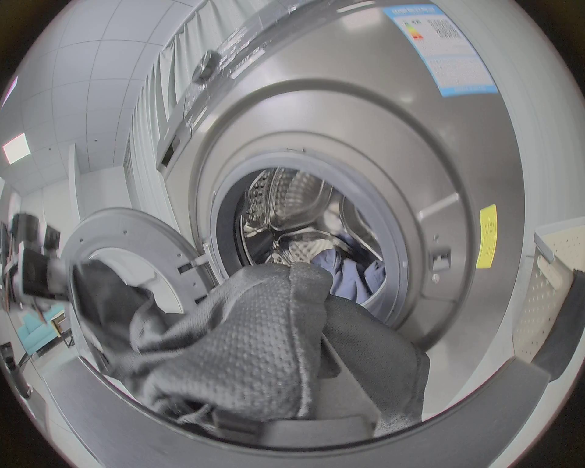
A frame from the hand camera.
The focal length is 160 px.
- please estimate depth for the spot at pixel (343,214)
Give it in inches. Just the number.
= 16.8
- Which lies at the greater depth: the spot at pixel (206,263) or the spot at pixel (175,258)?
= spot at pixel (206,263)
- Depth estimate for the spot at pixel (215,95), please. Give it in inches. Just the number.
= 6.4
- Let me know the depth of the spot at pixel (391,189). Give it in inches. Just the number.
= 4.9
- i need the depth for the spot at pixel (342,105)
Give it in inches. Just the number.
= 4.5
